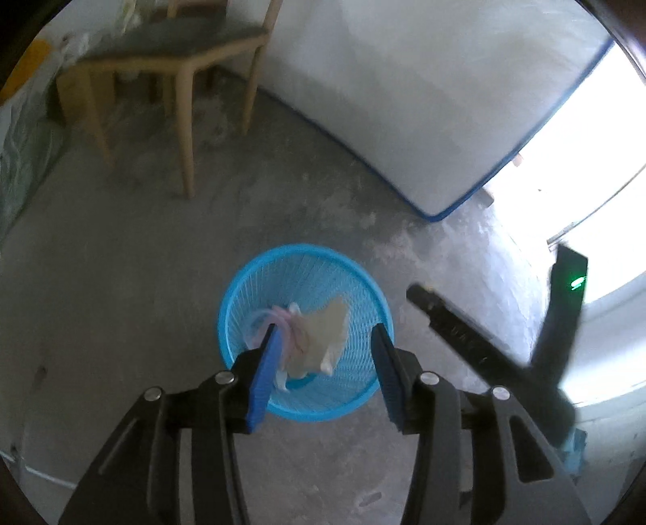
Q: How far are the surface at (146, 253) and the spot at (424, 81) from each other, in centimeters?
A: Straight line: 86.4 centimeters.
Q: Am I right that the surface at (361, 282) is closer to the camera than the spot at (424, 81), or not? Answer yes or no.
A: Yes.
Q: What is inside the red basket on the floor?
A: The basket is blue rather than red, and it holds crumpled pale and pinkish material.
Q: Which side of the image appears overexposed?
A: The right side is overexposed, with bright light washing out the detail there.
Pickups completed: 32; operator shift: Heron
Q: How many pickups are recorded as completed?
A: The record states that 32 pickups have been completed.
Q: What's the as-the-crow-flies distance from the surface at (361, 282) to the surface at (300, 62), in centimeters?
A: Roughly 84.0 centimeters.
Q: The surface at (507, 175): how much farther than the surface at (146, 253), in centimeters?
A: I'd say 110.6 centimeters.
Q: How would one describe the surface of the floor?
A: The floor is grey and unevenly mottled, with scuffs and lighter patches.
